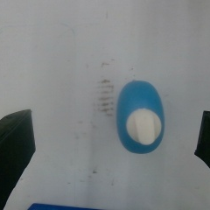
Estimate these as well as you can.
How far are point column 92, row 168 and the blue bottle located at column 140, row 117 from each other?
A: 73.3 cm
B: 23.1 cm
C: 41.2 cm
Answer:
B: 23.1 cm
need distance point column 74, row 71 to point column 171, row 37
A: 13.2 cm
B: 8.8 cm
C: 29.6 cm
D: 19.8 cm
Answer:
D: 19.8 cm
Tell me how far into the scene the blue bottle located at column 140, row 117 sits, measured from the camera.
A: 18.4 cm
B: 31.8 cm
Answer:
A: 18.4 cm
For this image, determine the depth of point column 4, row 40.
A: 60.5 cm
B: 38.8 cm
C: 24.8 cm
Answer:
B: 38.8 cm
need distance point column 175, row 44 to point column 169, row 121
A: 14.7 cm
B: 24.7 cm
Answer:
A: 14.7 cm
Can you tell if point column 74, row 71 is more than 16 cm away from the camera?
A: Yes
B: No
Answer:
A: Yes
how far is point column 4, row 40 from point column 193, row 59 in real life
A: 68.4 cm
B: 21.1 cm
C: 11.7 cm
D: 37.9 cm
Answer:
D: 37.9 cm
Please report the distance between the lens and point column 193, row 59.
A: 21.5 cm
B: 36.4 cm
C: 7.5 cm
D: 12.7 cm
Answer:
B: 36.4 cm
